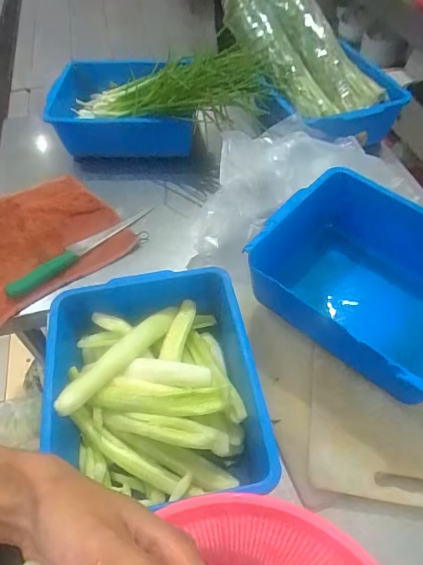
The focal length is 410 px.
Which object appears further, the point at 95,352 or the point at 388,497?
the point at 95,352

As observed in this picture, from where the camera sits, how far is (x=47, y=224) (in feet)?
2.465

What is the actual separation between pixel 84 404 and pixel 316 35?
86.6 centimetres

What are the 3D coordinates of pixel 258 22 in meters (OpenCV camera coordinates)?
(0.095, -0.520, 0.856)

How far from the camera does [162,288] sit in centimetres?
56.1

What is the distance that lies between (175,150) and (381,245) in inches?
17.63

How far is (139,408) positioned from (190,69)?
25.18 inches

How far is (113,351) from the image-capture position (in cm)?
52.1

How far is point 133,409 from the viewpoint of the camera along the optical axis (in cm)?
48.2

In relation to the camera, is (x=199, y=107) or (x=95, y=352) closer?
(x=95, y=352)

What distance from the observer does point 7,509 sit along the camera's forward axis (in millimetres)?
238

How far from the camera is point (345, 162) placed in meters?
0.646

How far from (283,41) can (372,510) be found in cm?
88.4

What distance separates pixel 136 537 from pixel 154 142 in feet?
2.433

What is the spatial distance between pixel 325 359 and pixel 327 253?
0.177 m

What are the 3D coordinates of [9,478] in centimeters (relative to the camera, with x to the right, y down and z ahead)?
(-12.4, 12.0, 24.5)

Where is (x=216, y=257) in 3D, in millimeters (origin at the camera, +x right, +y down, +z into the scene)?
(8, -38, 648)

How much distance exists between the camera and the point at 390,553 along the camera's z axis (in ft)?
1.377

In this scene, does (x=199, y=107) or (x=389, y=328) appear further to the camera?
(x=199, y=107)

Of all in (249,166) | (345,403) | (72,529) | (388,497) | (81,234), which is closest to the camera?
(72,529)

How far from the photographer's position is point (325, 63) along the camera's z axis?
2.930 feet

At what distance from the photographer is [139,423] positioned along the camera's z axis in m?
0.472

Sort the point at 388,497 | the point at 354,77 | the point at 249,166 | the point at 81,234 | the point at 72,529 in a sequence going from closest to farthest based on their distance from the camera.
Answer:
1. the point at 72,529
2. the point at 388,497
3. the point at 249,166
4. the point at 81,234
5. the point at 354,77
